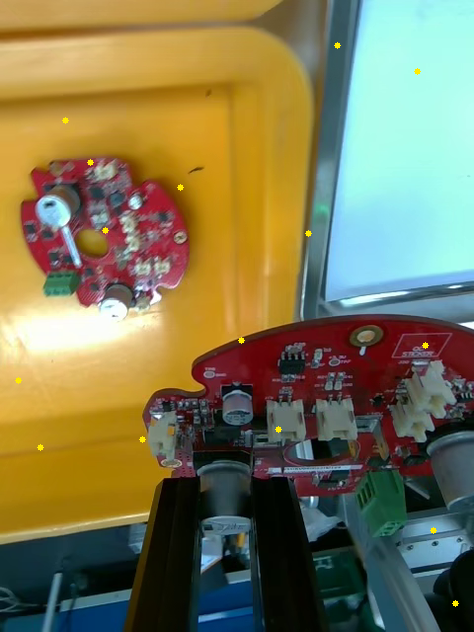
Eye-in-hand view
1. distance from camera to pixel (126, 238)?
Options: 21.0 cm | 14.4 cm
21.0 cm
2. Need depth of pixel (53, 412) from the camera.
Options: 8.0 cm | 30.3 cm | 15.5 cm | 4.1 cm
30.3 cm
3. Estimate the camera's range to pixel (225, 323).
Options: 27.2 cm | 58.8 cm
27.2 cm
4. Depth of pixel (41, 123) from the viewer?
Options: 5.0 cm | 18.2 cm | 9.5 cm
18.2 cm
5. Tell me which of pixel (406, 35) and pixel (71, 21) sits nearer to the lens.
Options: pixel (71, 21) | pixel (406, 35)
pixel (71, 21)
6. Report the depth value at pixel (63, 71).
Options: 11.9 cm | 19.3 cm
11.9 cm
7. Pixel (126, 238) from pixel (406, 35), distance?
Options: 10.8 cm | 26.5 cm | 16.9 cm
16.9 cm
